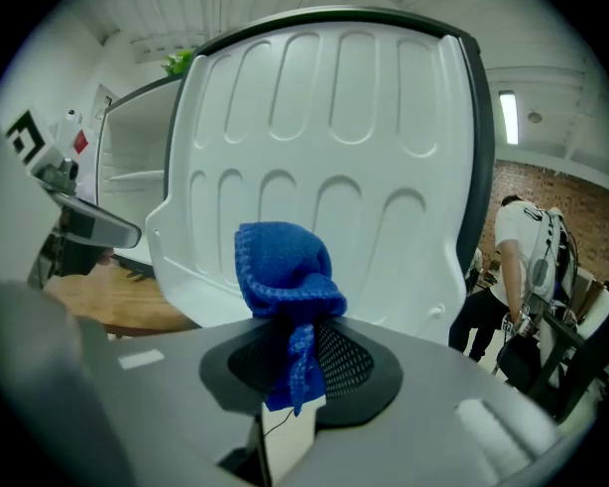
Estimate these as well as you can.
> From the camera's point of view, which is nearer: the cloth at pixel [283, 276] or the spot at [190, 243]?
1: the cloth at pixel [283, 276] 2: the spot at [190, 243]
1
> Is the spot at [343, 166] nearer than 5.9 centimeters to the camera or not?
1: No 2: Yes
1
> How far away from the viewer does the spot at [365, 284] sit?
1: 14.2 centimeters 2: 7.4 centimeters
1
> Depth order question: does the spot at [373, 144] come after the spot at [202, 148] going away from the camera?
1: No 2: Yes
1
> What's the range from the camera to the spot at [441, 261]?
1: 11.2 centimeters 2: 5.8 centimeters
1
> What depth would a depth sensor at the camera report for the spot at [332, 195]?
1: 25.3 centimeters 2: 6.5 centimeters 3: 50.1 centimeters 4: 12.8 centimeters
4
